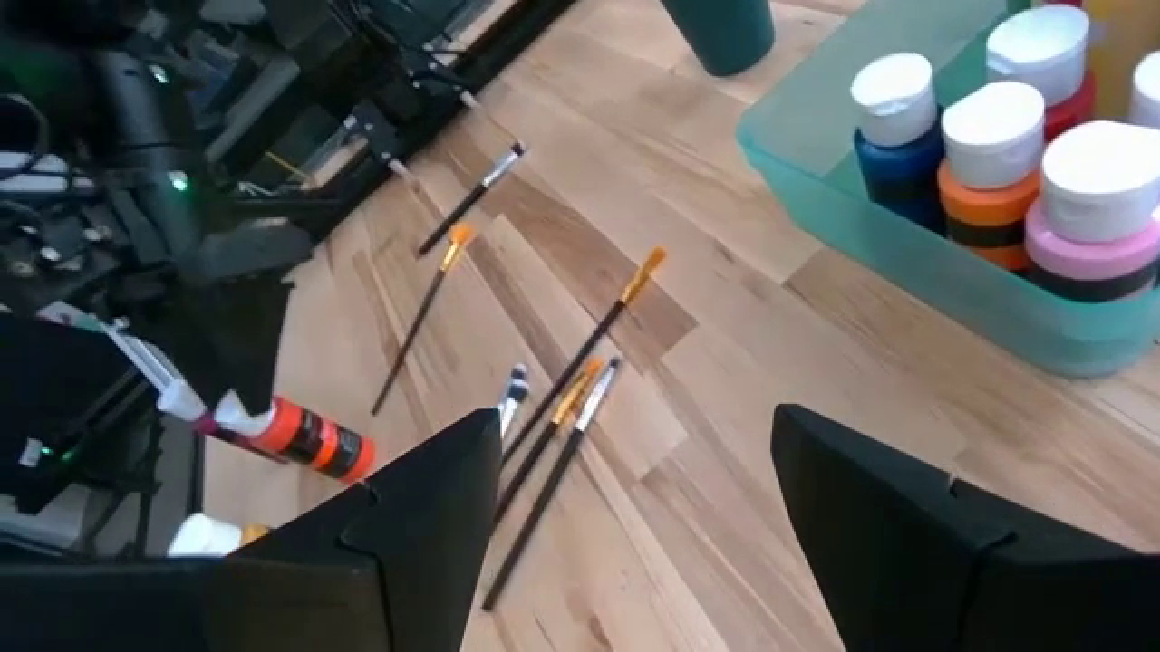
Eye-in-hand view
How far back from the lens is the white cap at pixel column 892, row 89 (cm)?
Roughly 20.6 centimeters.

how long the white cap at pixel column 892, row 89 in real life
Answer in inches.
Roughly 1.3 inches.

